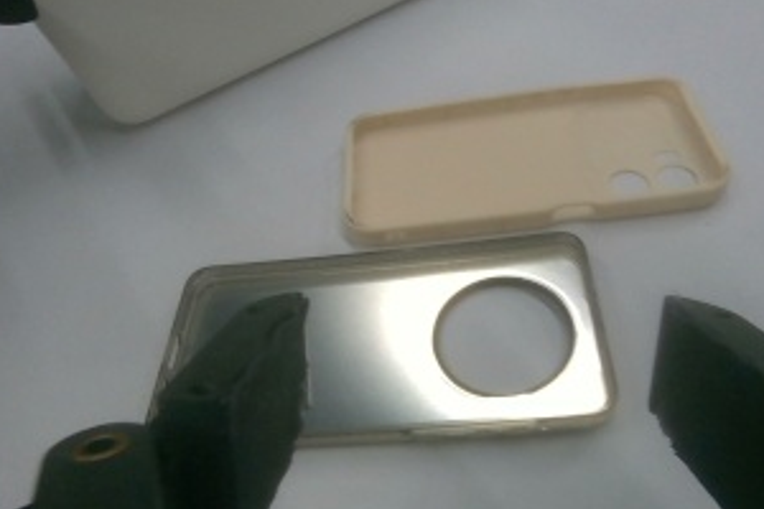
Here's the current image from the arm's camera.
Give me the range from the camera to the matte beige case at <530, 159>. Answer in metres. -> 0.263
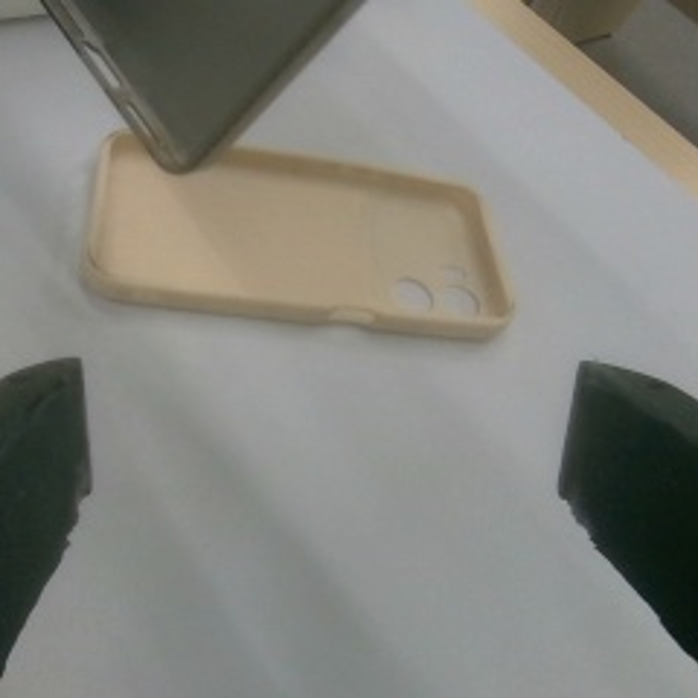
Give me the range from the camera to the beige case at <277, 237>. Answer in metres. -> 0.256
